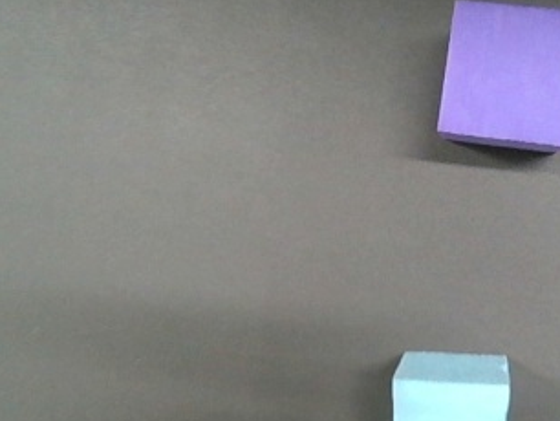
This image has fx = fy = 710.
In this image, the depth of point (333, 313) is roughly 40.0cm.
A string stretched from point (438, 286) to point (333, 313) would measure 6.2cm.
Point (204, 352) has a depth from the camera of 42.4cm.
